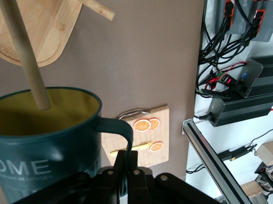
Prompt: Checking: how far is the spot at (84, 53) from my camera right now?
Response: 36.1 centimetres

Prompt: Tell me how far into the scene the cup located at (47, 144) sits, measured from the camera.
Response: 9.6 centimetres

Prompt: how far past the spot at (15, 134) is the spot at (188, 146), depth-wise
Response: 60.2 centimetres

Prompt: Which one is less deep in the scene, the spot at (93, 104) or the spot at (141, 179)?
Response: the spot at (141, 179)

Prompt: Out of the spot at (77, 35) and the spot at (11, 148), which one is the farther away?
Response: the spot at (77, 35)

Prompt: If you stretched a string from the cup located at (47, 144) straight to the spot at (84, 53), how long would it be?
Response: 30.4 centimetres

